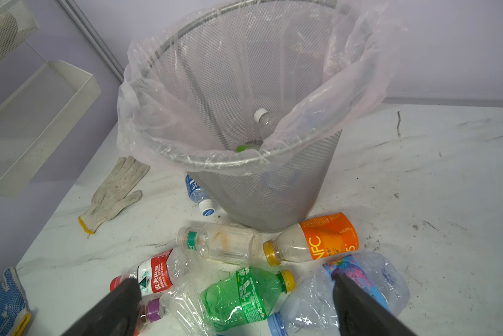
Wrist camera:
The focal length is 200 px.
Query: Distance-wise, which is closer to the fingertips: the orange-labelled NFC bottle @ (313,239) or the white-capped bottle @ (265,120)?
Result: the orange-labelled NFC bottle
Query: how far is the green Sprite bottle @ (244,298) away from the gripper tips
Result: about 25.3 centimetres
